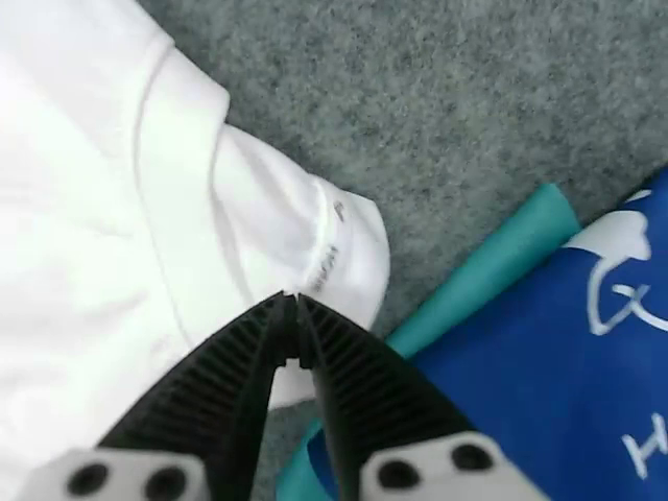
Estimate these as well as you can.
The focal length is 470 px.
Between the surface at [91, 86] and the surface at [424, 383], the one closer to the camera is the surface at [424, 383].
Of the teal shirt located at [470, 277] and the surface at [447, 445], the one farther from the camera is the teal shirt located at [470, 277].
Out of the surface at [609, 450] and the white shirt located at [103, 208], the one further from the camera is the surface at [609, 450].
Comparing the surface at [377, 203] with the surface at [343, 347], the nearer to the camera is the surface at [343, 347].
